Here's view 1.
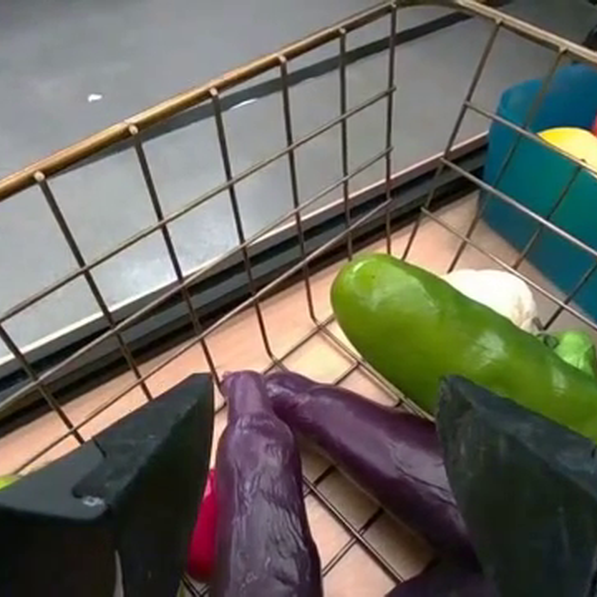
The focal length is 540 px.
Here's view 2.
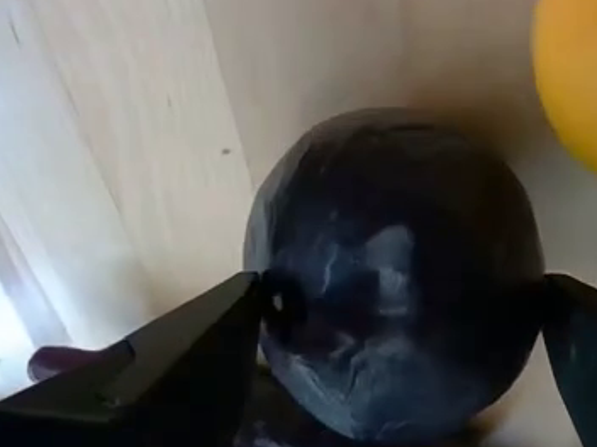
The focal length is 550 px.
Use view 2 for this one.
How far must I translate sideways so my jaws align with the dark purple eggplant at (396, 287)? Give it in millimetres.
left by 4
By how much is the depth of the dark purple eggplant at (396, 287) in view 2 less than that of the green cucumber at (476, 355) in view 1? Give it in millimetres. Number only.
88
